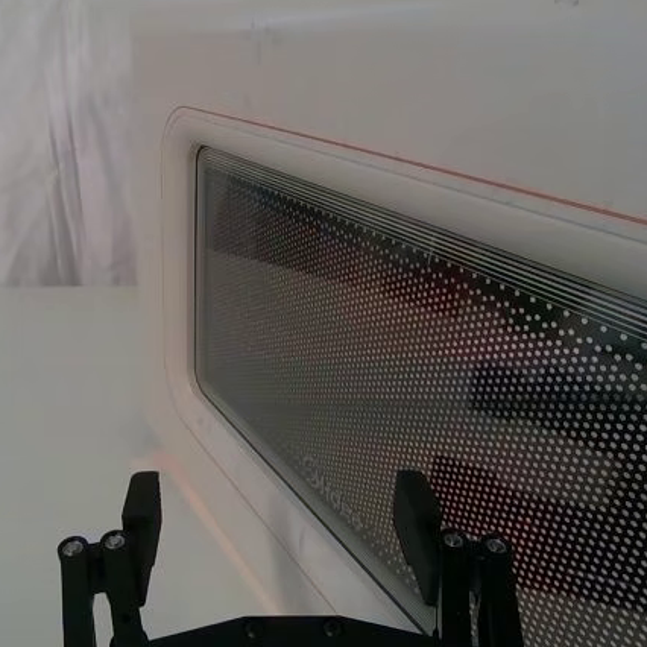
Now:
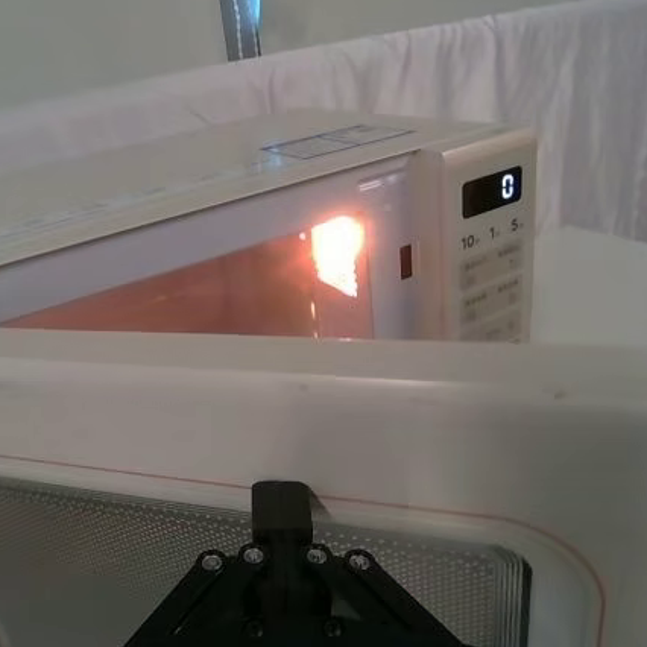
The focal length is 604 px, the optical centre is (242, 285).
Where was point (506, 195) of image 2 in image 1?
out of view
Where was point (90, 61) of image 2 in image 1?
out of view
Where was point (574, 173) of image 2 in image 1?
out of view
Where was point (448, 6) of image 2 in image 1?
out of view
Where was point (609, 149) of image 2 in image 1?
out of view
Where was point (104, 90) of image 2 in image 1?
out of view
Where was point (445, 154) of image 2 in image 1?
out of view
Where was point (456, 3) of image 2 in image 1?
out of view
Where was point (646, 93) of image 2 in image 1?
out of view
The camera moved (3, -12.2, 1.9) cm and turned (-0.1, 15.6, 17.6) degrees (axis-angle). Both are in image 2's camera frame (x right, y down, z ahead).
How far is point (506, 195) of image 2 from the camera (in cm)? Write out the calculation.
Same point in image 1: out of view, so can't triangulate
Depth by eye ≈ 38.9 cm
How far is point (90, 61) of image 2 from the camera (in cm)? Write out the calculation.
Same point in image 1: out of view, so can't triangulate
Depth by eye ≈ 83.6 cm
